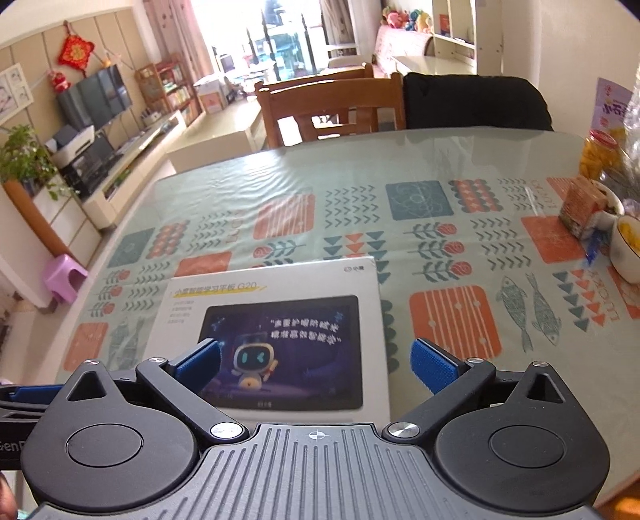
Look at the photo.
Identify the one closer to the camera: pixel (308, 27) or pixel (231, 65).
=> pixel (231, 65)
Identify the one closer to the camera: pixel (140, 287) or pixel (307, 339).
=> pixel (307, 339)
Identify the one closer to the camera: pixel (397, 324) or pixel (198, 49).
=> pixel (397, 324)
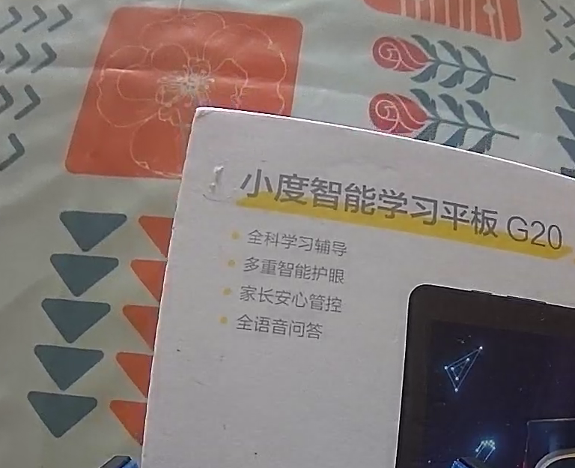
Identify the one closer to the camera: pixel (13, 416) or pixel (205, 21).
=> pixel (13, 416)
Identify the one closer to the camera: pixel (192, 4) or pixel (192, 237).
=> pixel (192, 237)
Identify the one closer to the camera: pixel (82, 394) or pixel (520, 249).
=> pixel (520, 249)
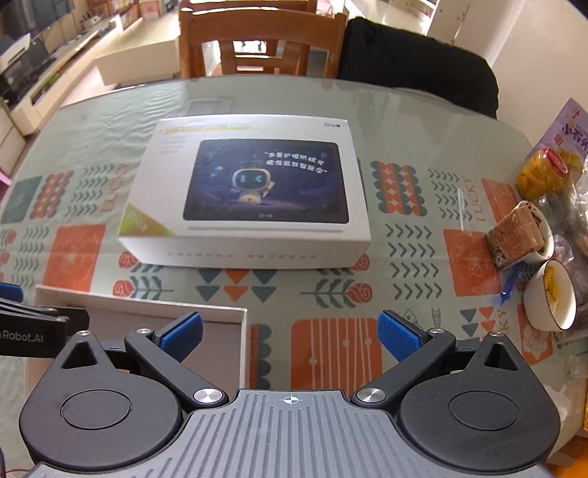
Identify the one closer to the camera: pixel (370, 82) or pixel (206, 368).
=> pixel (206, 368)
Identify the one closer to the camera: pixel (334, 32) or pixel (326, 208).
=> pixel (326, 208)
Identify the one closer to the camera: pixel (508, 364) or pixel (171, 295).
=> pixel (508, 364)
